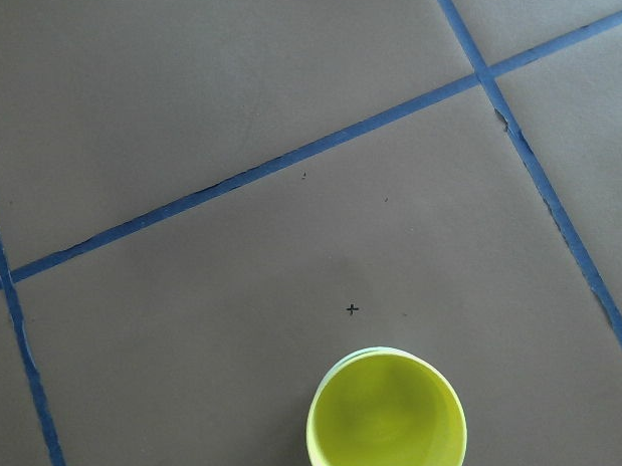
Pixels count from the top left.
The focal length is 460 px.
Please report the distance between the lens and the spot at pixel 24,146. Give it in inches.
Roughly 14.6 in.

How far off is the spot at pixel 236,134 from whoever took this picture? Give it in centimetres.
Roughly 36.1 cm.

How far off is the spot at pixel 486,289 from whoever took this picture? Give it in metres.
Roughly 0.331 m.

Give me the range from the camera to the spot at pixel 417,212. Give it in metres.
Roughly 0.343 m.

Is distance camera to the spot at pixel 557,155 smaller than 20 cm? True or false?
False.

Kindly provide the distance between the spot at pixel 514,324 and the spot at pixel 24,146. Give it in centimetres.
Roughly 39.8 cm.

